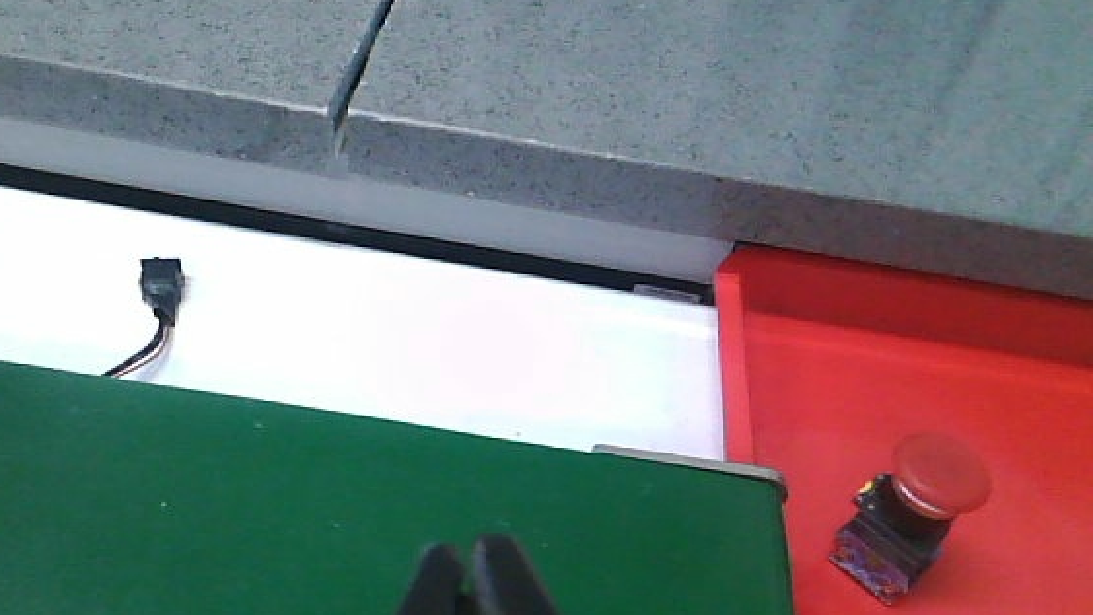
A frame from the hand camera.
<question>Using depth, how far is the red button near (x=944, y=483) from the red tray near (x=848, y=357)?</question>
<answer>Approx. 16.1 cm.</answer>
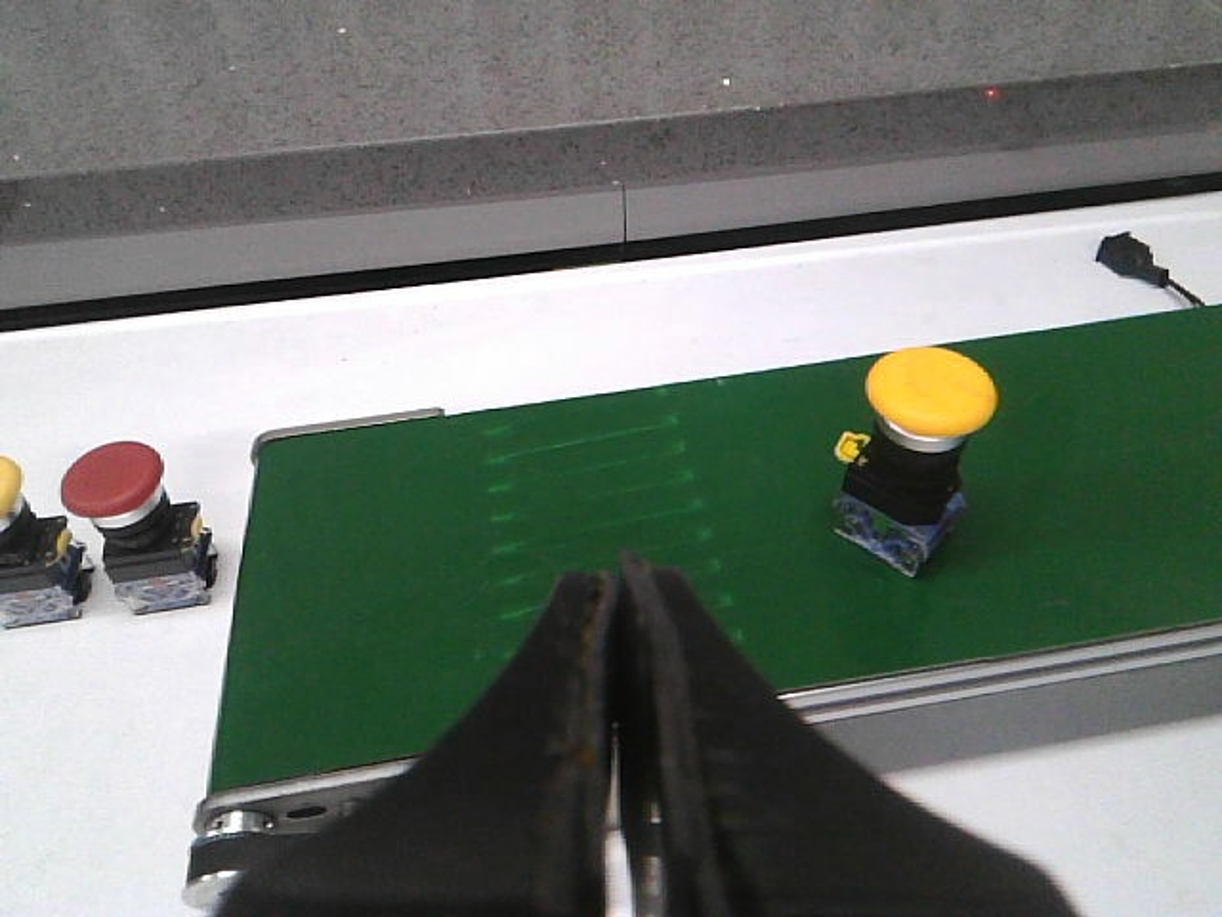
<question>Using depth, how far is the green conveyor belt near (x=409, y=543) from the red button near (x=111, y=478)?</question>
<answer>Approx. 12.6 cm.</answer>
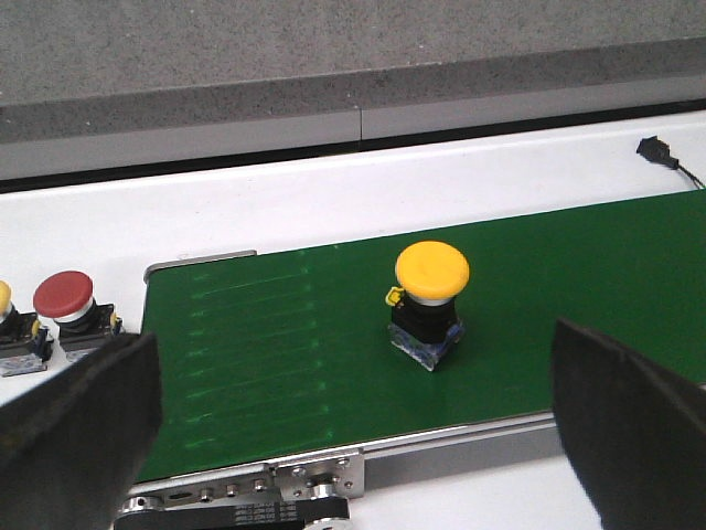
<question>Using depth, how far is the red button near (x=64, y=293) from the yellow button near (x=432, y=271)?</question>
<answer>Approx. 24.8 cm.</answer>
